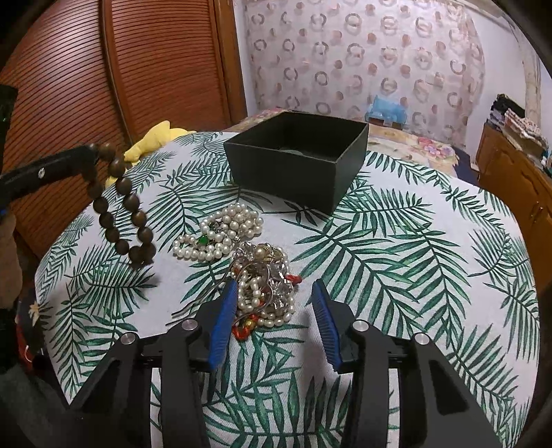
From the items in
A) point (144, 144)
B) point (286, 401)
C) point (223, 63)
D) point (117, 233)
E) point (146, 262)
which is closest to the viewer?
point (286, 401)

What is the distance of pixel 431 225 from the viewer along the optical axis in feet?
0.57

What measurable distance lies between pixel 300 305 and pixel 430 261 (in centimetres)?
12.0

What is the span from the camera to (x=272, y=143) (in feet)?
0.94

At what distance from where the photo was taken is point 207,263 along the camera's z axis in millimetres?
176

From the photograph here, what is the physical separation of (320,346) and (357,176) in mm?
201

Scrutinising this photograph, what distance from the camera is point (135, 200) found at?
0.427 feet

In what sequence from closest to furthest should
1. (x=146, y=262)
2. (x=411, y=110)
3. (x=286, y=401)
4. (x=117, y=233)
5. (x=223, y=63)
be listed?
(x=286, y=401) → (x=117, y=233) → (x=146, y=262) → (x=223, y=63) → (x=411, y=110)

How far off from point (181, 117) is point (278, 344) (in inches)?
47.82

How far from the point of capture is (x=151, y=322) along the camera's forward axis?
139mm

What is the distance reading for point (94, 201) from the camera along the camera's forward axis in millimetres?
110

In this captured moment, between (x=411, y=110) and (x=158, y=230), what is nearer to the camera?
(x=158, y=230)

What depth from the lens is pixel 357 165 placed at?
0.23m

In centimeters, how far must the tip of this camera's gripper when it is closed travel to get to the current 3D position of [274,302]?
0.8

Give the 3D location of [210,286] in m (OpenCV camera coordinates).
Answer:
(-0.051, 0.042, 0.160)

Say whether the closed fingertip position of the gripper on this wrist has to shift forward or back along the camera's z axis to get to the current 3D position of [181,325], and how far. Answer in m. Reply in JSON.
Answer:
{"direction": "back", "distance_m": 0.056}

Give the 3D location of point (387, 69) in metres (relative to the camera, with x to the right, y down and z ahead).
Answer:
(0.992, -1.441, 1.250)

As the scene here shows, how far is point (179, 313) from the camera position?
14.5 centimetres

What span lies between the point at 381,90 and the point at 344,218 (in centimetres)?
198.7

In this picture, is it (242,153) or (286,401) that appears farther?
(242,153)

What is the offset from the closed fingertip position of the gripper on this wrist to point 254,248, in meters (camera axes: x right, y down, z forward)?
(-0.016, -0.025, 0.026)

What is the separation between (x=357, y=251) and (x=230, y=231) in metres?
0.11

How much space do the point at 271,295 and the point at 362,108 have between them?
2.10 meters

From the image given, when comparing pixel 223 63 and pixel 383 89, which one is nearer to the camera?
pixel 223 63

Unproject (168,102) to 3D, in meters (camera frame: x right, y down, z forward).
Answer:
(-0.552, -0.675, 0.852)

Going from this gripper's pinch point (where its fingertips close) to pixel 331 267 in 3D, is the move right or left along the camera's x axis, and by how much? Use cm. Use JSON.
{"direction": "right", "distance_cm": 4.3}

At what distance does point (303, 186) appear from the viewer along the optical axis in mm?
195
